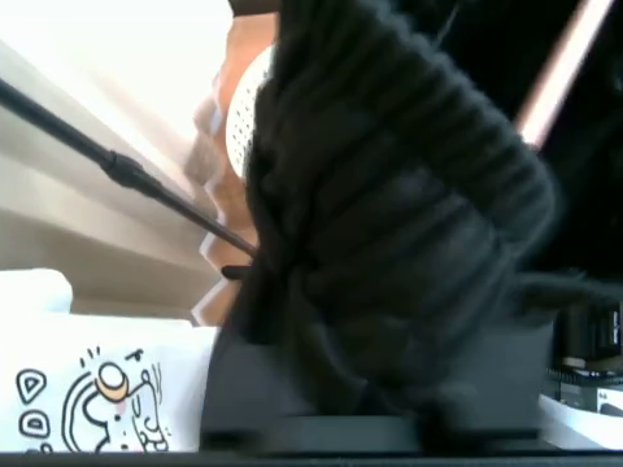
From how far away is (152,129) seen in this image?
1047 millimetres

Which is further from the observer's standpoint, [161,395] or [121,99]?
[121,99]

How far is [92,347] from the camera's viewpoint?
0.526 m

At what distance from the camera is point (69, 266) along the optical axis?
0.763 meters

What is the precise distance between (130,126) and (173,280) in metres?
0.398

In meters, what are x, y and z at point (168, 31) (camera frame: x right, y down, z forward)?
(-0.371, -0.525, 1.100)

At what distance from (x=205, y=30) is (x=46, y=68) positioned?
765 millimetres

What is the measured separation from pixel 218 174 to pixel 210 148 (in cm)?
10.8

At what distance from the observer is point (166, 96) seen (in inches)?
43.61

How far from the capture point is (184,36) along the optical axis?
120.2 cm

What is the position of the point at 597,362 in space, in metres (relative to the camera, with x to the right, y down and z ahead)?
(0.586, 0.264, 0.850)

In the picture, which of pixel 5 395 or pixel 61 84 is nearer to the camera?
pixel 5 395

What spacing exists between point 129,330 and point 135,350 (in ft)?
0.118

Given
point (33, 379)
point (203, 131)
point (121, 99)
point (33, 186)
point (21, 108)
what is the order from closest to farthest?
point (21, 108)
point (33, 379)
point (33, 186)
point (121, 99)
point (203, 131)

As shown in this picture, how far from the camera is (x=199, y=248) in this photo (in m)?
1.329

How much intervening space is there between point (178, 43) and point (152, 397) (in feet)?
3.110

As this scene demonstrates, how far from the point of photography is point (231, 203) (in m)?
1.419

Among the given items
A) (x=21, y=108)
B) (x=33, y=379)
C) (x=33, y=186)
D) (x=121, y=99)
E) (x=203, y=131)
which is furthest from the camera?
(x=203, y=131)

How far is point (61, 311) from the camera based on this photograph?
593 millimetres

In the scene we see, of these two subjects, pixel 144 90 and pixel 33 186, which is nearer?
pixel 33 186

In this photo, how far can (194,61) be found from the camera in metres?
1.264

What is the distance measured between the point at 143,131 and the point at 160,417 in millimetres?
673

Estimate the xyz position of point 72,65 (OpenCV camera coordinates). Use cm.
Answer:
(-42.7, -30.1, 75.7)
